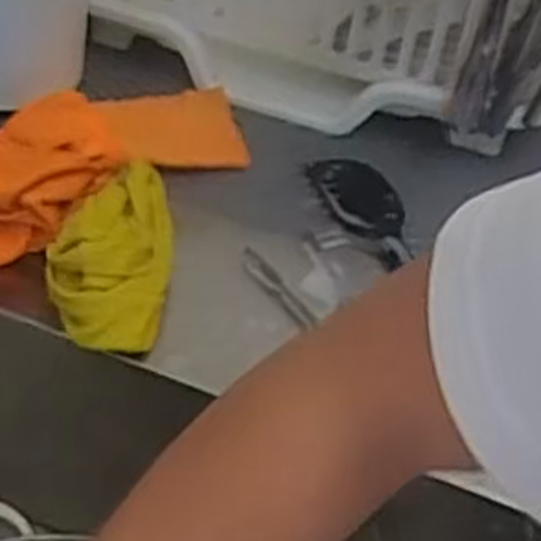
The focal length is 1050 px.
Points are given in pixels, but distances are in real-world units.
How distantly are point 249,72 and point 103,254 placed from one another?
268mm

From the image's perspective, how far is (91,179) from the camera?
25.23 inches

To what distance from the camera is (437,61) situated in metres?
0.779

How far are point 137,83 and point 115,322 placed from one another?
0.999 feet

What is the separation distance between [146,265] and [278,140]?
0.202 metres

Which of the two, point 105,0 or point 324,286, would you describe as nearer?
point 324,286

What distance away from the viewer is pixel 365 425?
361 millimetres

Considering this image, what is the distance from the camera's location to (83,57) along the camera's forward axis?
0.784 metres

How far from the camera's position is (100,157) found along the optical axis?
0.645 m

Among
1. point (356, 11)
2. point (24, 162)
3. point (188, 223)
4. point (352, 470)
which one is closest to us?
point (352, 470)

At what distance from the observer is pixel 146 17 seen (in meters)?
0.786

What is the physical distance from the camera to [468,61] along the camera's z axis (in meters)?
0.747

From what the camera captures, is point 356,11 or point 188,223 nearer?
point 188,223

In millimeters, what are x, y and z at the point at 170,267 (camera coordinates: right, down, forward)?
(-61, -2, 636)

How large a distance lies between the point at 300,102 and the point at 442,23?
4.60 inches

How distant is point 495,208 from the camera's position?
1.087 ft

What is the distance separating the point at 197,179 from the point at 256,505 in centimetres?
39.0

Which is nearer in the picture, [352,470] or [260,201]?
[352,470]

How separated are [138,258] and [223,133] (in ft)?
0.590

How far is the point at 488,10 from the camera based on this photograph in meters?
0.719

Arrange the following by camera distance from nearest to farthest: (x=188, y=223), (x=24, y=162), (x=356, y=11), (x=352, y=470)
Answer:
1. (x=352, y=470)
2. (x=24, y=162)
3. (x=188, y=223)
4. (x=356, y=11)

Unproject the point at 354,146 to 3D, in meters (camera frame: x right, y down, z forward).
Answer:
(0.061, -0.092, 0.779)

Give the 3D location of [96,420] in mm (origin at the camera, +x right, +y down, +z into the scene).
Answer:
(-111, 96, 662)
